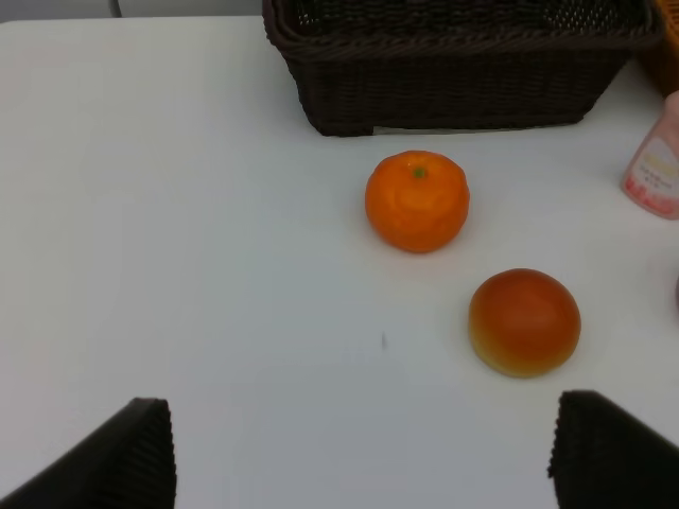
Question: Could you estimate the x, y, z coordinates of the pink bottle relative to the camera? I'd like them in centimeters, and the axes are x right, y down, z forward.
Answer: (20.7, -5.5, 44.0)

